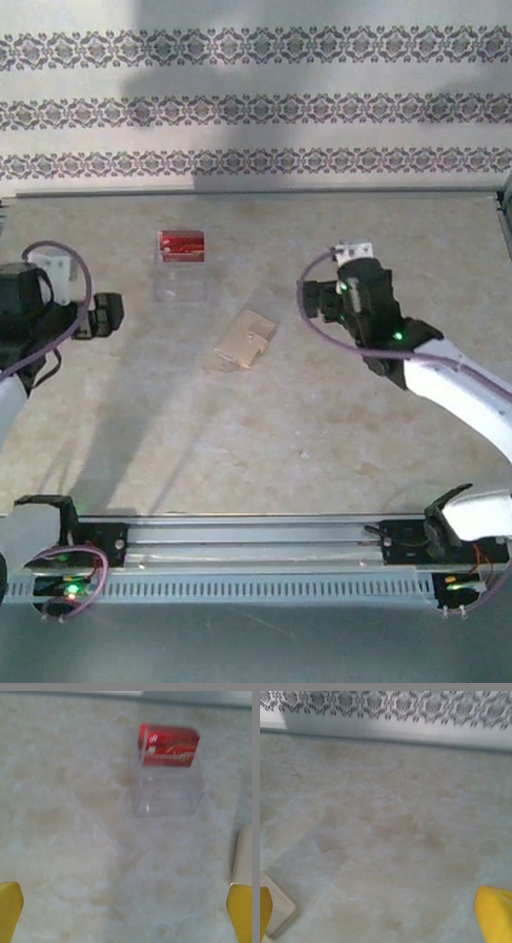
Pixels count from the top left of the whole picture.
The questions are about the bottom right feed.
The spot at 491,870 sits 30.1 centimeters from the camera.
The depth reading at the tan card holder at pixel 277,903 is 23.8 centimeters.
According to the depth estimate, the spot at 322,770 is 39.9 centimeters from the camera.
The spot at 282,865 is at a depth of 28.5 centimeters.
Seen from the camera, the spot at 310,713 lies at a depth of 44.9 centimeters.
